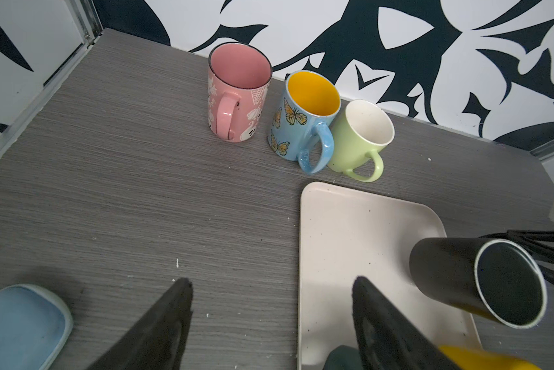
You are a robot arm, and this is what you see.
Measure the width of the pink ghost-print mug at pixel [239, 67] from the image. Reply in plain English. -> To grasp the pink ghost-print mug at pixel [239, 67], the gripper must open about 8.0 cm.
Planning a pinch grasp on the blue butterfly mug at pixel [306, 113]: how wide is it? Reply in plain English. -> The estimated width of the blue butterfly mug at pixel [306, 113] is 8.4 cm.
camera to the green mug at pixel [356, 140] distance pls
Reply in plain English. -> The range from the camera to the green mug at pixel [356, 140] is 31.9 cm.
